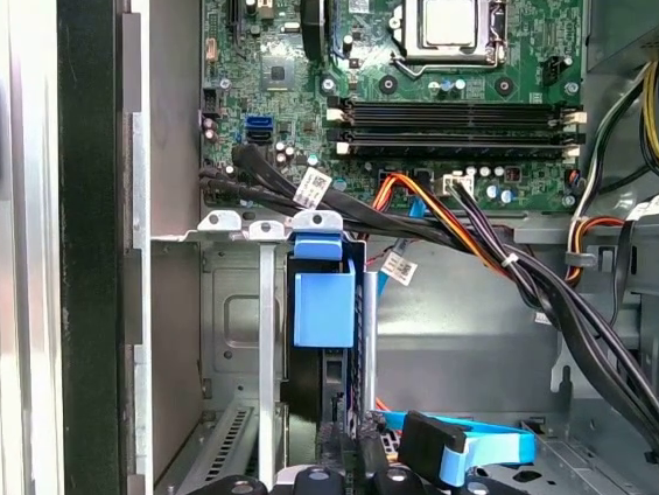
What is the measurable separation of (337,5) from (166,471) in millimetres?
287

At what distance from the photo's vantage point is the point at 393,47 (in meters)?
0.30

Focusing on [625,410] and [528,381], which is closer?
[625,410]

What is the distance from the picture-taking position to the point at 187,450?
246mm

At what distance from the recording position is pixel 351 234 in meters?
0.26

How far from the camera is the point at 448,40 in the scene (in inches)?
11.63

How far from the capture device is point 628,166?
0.31 meters

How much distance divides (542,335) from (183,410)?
0.795 ft

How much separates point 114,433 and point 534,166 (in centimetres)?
28.1

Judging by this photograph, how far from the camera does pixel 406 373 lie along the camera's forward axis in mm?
320

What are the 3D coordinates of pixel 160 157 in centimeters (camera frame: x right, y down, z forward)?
(-8.1, -4.3, 22.1)

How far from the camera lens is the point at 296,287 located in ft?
0.53

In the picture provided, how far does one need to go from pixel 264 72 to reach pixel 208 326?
0.562 ft

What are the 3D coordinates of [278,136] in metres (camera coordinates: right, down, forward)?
(-0.033, -0.071, 0.298)

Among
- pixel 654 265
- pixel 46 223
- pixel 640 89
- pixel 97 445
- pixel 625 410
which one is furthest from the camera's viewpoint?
pixel 46 223

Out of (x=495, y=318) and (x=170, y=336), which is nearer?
(x=170, y=336)

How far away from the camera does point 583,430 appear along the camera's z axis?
0.29 meters

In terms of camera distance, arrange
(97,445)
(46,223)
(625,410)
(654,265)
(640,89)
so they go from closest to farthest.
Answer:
(97,445)
(625,410)
(654,265)
(640,89)
(46,223)

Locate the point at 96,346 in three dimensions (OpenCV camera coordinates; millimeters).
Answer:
(-74, 31, 143)

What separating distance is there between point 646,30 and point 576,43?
0.05 meters

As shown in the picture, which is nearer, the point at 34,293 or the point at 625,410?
the point at 625,410

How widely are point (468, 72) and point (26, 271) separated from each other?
329mm

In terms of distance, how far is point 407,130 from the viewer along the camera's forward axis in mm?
294
